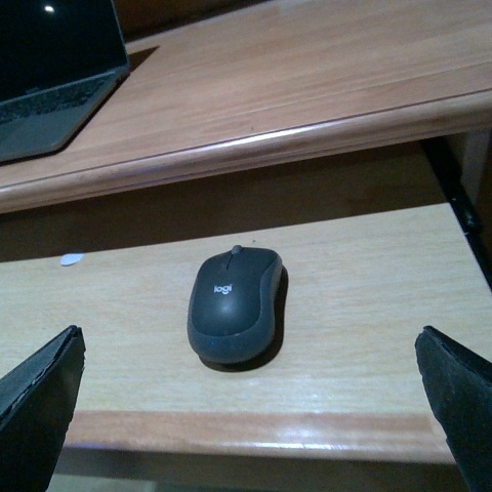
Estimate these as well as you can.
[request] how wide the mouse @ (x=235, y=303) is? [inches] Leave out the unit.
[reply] 2.1
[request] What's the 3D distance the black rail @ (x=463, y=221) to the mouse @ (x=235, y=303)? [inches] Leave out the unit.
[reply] 6.8
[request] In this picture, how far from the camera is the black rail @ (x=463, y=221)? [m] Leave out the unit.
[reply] 0.278
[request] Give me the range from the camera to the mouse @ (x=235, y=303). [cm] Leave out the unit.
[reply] 23.5
